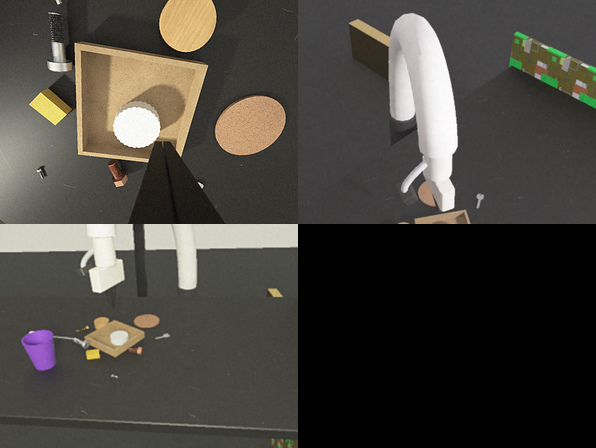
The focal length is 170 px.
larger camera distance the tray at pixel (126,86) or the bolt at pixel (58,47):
tray
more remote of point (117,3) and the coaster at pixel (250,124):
coaster at pixel (250,124)
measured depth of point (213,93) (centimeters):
20.0
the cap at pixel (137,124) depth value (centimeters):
19.3
